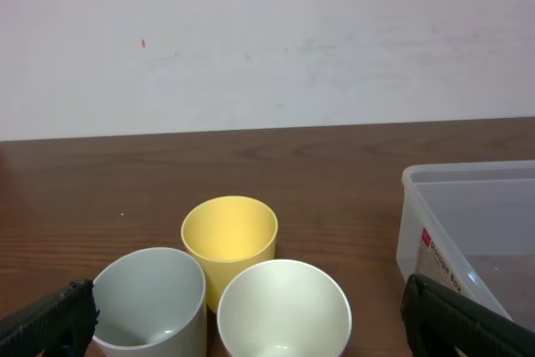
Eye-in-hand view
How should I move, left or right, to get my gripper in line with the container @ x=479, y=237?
Right
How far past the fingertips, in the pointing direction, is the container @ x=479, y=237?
7.1 inches
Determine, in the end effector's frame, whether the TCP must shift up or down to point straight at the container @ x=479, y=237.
Down
